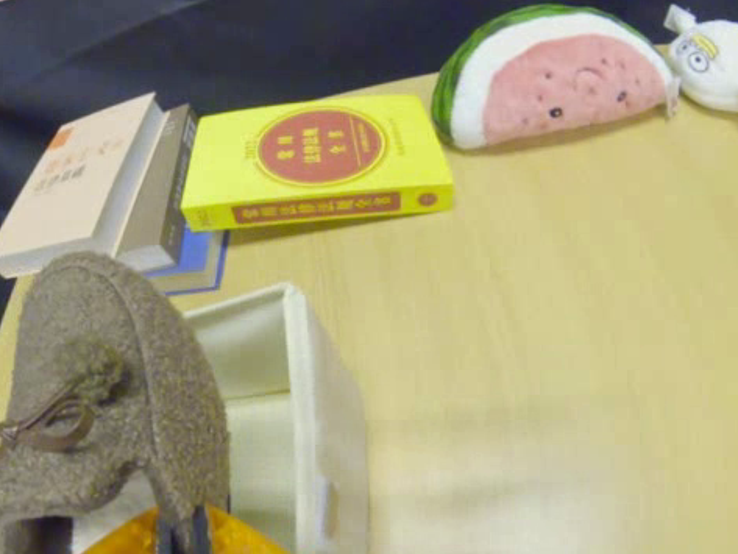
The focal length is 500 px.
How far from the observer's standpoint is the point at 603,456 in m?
0.33

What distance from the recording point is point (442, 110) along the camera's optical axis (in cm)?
53.1

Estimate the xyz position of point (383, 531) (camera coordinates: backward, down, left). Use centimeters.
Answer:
(-31.4, 20.1, -2.4)

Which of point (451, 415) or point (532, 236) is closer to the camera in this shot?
point (451, 415)

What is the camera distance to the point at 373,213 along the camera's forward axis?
0.50 metres

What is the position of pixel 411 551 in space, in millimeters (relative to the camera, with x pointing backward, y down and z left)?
(-300, 213, -46)

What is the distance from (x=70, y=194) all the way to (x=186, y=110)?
0.23 m

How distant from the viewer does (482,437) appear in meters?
0.35

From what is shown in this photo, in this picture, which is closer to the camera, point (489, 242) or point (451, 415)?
point (451, 415)

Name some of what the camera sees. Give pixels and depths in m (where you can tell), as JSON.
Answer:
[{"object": "yellow book", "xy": [319, 161], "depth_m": 0.502}, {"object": "pale wooden table", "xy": [596, 376], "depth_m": 0.369}, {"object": "small white plush", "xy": [729, 67]}, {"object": "open white storage box", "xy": [328, 423]}, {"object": "fuzzy brown-grey shoe", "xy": [113, 392], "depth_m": 0.128}, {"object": "watermelon-slice plush", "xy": [546, 77], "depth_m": 0.471}]

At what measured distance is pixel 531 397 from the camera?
36.8cm

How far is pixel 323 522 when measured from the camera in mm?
196

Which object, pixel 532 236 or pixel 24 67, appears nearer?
pixel 532 236

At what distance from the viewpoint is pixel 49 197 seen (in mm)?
471

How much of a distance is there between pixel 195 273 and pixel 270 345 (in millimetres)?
215

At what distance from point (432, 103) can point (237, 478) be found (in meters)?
0.48

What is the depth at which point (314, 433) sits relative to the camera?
214mm

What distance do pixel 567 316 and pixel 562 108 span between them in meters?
0.26
